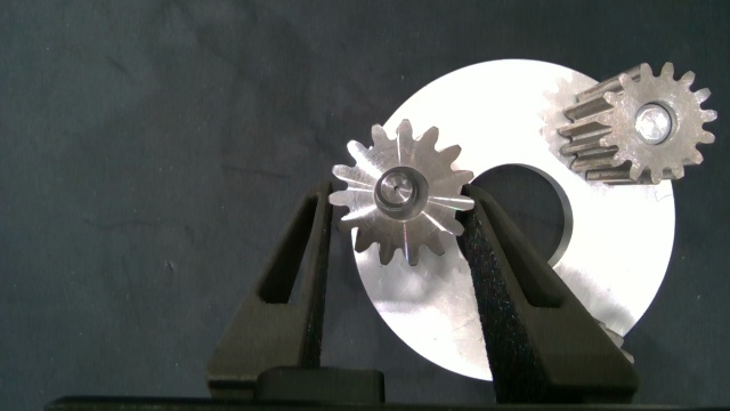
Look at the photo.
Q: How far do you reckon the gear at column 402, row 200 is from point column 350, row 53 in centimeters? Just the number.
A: 8.7
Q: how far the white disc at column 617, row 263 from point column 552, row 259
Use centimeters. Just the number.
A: 2.6
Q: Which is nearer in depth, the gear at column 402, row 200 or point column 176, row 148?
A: gear at column 402, row 200
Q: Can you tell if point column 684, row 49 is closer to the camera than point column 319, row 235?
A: No.
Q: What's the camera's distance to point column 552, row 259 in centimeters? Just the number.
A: 16.3
